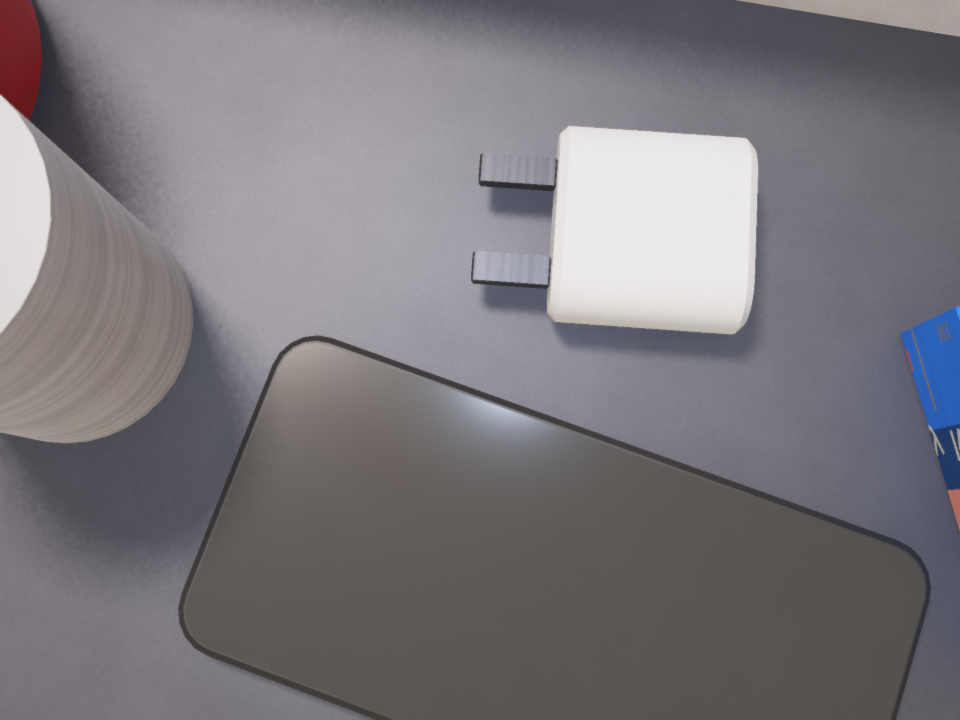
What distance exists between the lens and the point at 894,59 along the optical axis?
9.56 inches

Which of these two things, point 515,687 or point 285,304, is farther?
point 285,304

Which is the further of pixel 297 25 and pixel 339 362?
pixel 297 25

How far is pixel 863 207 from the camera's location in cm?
23.7

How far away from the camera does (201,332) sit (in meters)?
0.233

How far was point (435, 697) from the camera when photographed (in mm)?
212

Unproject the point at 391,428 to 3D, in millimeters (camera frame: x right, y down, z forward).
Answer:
(-19, 14, 221)

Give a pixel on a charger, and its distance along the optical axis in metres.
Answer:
[637, 229], 0.215 metres

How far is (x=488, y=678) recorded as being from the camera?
213 millimetres

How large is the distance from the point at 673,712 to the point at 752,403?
0.222 ft

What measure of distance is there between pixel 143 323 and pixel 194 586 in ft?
0.184

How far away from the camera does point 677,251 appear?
214 mm

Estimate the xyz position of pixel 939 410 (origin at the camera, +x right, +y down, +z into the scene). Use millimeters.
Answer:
(97, 11, 221)

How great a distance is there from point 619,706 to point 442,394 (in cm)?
7.3

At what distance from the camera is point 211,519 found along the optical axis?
0.720 feet

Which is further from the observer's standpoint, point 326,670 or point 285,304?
point 285,304

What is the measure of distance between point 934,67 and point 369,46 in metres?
0.131

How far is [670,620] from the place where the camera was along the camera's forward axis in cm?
21.4
